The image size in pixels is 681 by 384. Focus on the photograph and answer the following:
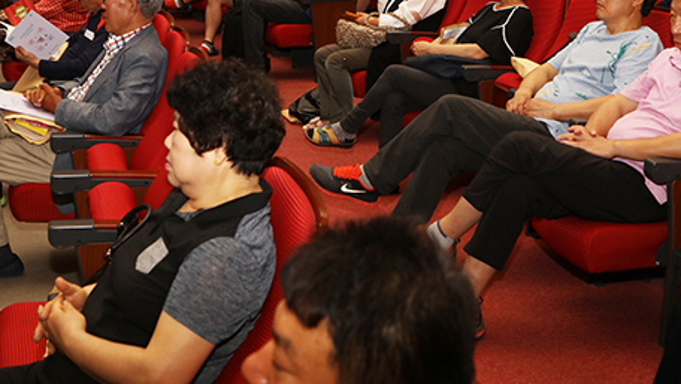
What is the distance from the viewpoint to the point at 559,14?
4.03 metres

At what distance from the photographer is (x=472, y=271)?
9.05 feet

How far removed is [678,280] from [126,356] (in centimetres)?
162

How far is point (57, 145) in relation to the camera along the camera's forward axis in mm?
3186

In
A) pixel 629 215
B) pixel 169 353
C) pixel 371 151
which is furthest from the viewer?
pixel 371 151

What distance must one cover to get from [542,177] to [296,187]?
3.70ft

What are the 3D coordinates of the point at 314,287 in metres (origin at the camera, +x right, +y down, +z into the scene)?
(-0.03, 0.10, 1.02)

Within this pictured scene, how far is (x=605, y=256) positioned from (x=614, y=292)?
18.6 inches

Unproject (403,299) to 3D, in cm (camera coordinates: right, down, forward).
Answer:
(6, 10, 99)

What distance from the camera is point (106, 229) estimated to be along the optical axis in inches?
96.6

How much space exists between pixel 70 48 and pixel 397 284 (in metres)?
3.30

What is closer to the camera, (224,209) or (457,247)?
(224,209)

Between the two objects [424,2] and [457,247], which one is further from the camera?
[424,2]

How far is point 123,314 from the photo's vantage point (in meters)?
1.74

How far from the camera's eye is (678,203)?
267 centimetres

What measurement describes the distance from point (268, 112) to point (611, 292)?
1711 mm

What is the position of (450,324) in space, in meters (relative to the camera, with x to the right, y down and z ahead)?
(0.11, 0.13, 1.00)

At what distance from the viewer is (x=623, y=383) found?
8.46ft

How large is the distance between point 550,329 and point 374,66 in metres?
2.10

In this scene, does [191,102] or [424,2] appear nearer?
[191,102]

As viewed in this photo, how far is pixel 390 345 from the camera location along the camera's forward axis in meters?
0.98

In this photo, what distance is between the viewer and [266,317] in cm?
171

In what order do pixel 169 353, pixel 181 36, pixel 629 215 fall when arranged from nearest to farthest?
pixel 169 353 < pixel 629 215 < pixel 181 36
